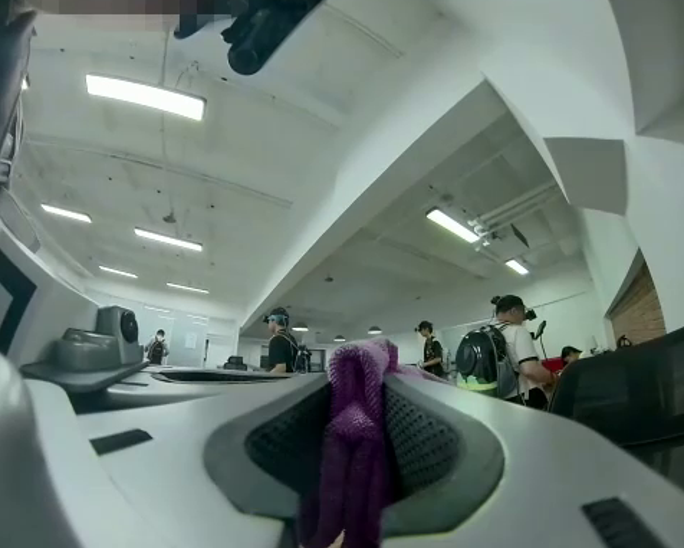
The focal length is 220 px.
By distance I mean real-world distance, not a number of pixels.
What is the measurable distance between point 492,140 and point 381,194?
1.608 meters

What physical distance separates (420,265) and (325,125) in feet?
12.052

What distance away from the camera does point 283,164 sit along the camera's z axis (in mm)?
2455

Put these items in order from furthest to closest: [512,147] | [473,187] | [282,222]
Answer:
[282,222] > [473,187] > [512,147]

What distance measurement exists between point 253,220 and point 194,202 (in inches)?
37.92

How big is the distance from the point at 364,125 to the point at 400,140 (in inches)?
25.57

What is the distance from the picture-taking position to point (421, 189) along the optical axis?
2.700 m

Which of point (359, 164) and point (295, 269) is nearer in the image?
point (359, 164)

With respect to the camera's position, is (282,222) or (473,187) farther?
(282,222)

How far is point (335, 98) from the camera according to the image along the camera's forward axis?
1.715 m

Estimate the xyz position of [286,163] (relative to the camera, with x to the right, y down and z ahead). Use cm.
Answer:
(-67.7, -131.7, 243.2)

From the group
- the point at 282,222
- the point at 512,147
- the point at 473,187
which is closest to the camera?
the point at 512,147

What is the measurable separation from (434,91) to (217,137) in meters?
2.278

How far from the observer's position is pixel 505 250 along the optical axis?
328.8cm

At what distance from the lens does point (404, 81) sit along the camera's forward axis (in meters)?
1.116

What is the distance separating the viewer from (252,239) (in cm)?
388.4

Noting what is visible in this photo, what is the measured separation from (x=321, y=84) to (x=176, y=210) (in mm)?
3014

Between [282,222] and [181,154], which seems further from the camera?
[282,222]

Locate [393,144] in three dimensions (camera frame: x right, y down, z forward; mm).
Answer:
(280, -745, 1119)

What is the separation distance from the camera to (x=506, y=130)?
5.175ft

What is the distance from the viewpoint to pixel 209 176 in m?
2.557

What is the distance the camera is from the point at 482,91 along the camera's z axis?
649mm

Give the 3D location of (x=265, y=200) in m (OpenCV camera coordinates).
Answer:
(-1.100, -1.035, 2.962)
